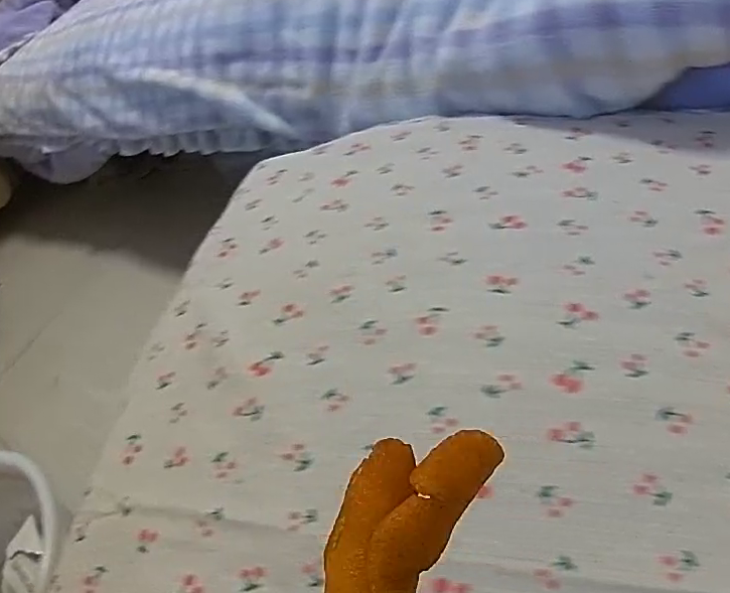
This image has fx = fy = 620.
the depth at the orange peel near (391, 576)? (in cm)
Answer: Around 10.6cm.
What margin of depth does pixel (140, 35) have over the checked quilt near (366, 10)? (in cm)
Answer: Roughly 22.4cm.
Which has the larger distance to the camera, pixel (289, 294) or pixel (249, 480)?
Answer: The farther one is pixel (289, 294).
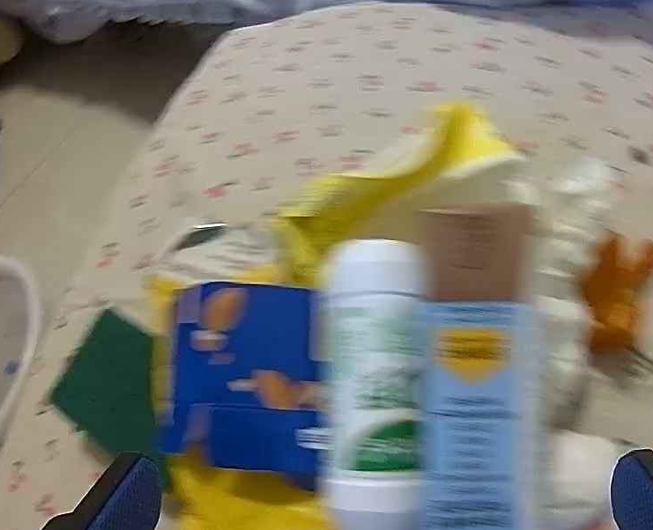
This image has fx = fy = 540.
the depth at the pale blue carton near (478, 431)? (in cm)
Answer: Around 14.7cm.
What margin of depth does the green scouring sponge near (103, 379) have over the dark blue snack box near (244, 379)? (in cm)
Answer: Roughly 3.9cm.
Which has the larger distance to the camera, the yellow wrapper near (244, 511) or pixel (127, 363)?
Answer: The farther one is pixel (127, 363).
